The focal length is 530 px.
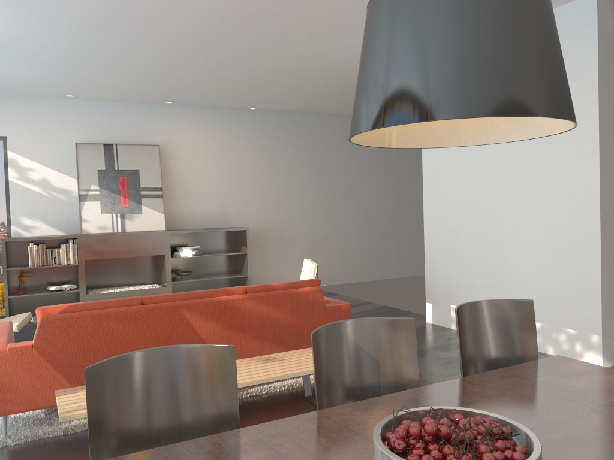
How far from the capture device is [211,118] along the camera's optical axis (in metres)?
8.79

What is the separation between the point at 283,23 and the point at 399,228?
635cm

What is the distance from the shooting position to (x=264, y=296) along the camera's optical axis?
13.1 ft

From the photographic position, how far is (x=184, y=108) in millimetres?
8576

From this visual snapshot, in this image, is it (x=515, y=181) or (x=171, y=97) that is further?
(x=171, y=97)

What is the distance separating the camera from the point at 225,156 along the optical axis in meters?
8.91

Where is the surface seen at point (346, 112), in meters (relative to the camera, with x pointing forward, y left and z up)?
(9.63, -0.71, 2.04)

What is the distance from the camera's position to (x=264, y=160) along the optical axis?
923 centimetres

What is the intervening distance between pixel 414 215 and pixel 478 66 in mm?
9804

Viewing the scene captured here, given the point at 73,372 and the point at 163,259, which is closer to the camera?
the point at 73,372

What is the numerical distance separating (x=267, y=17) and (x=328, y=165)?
519 centimetres

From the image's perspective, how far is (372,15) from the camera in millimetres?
1315

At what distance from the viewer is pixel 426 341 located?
5550 millimetres

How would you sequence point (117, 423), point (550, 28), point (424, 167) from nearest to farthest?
1. point (550, 28)
2. point (117, 423)
3. point (424, 167)

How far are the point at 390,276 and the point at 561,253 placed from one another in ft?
19.1

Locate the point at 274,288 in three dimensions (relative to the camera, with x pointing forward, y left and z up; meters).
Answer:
(4.12, 0.25, -0.49)

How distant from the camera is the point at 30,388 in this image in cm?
336

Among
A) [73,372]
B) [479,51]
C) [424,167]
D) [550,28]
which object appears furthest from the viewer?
[424,167]

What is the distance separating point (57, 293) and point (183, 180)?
2.51 metres

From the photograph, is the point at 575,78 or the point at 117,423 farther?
the point at 575,78

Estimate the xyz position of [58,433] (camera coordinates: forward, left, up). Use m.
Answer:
(3.45, 1.61, -1.36)

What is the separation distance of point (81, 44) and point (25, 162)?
9.66 ft

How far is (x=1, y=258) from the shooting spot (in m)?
7.48
